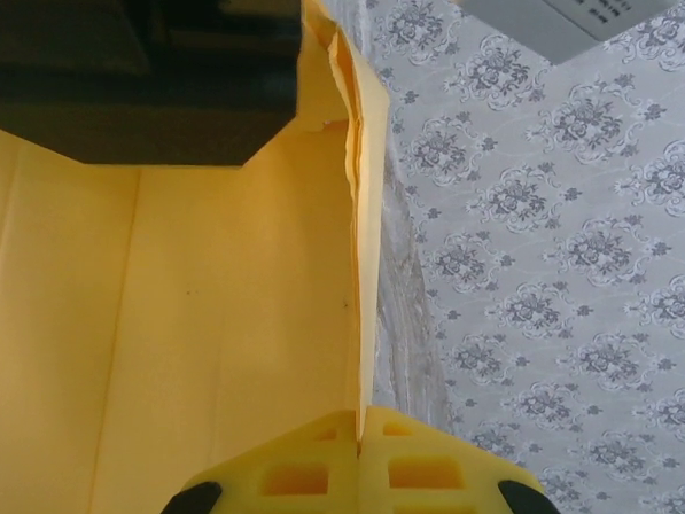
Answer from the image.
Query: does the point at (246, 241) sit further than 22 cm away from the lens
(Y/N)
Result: N
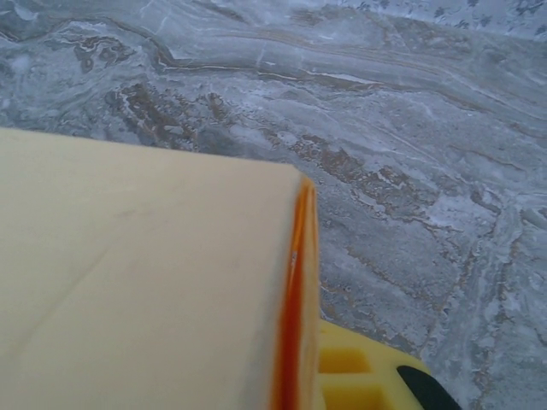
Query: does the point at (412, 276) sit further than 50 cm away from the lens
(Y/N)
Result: N
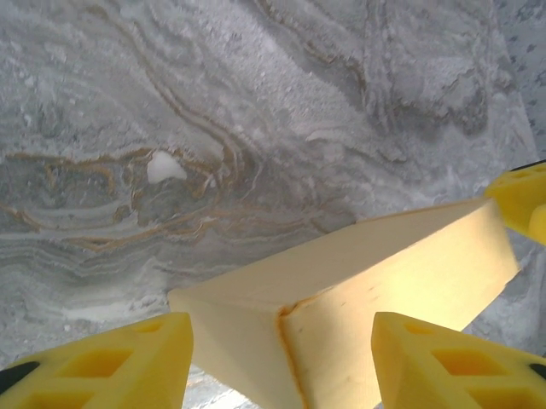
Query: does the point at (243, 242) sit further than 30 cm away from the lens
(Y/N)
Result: N
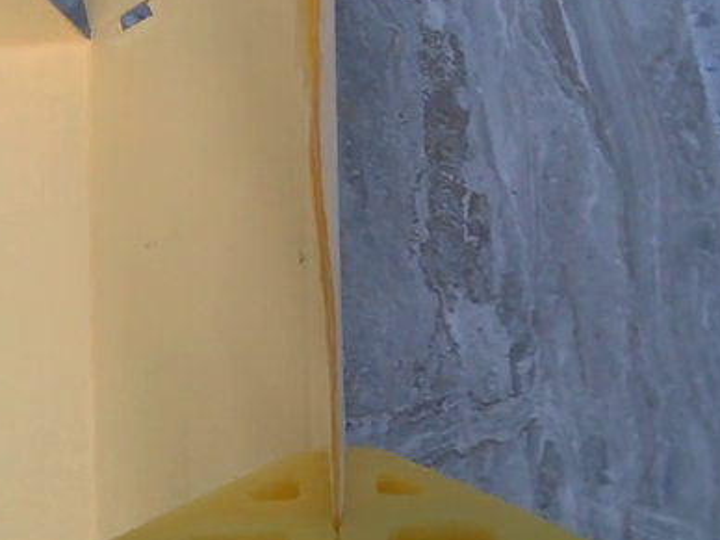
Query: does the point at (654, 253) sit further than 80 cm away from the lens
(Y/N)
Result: N
